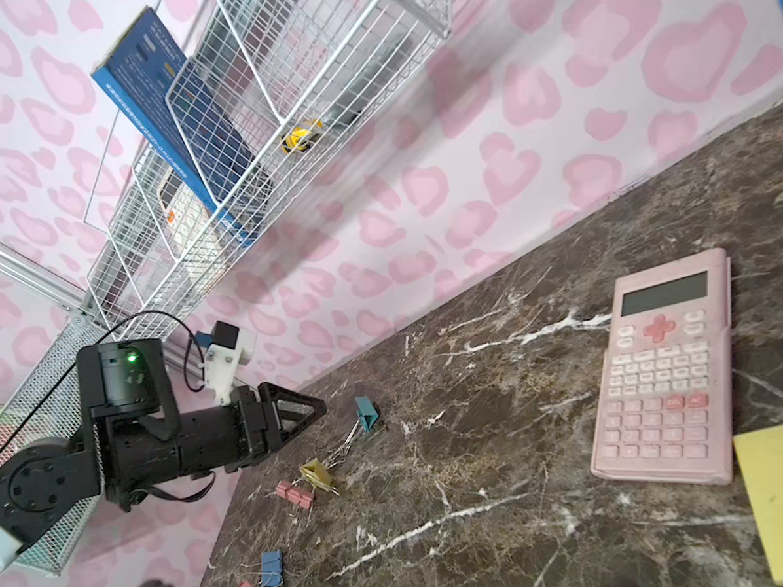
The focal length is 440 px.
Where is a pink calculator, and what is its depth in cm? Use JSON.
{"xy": [662, 428], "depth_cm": 28.9}
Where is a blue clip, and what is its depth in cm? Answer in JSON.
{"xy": [365, 409], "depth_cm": 60.3}
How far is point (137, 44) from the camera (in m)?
0.366
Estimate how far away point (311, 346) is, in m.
0.820
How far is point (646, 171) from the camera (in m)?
0.450
